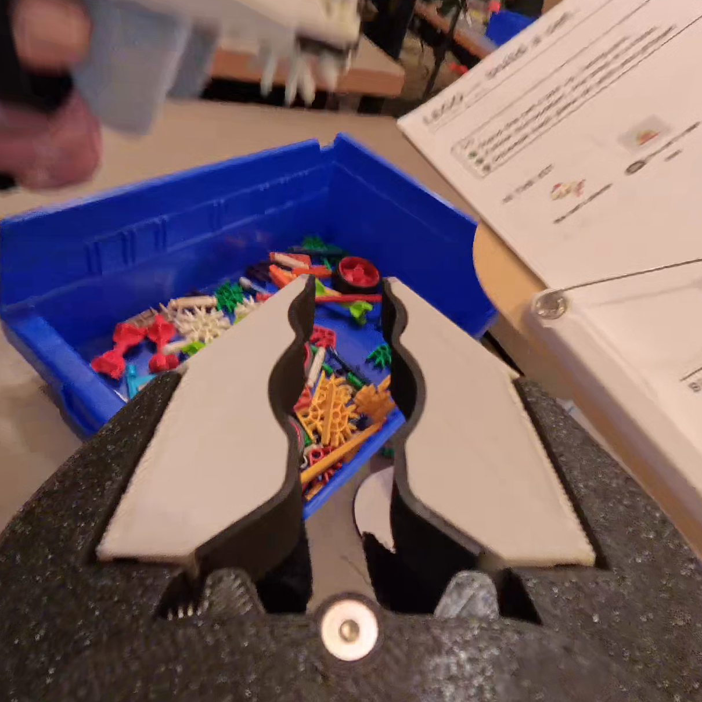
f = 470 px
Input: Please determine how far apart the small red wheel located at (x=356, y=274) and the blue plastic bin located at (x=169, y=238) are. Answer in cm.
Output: Approximately 16.6 cm
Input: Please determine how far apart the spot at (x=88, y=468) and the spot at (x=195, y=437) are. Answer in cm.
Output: Approximately 1.7 cm
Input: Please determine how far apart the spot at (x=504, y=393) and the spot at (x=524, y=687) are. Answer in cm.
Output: Approximately 5.1 cm
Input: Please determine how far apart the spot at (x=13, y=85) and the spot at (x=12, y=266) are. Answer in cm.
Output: Approximately 16.4 cm
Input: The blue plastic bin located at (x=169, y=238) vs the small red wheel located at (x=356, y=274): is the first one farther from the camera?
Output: No
